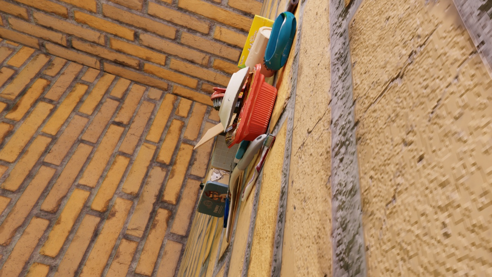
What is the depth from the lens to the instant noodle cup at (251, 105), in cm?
84.2
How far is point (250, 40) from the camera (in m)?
1.06
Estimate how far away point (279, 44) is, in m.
0.79
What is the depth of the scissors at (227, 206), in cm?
93.0
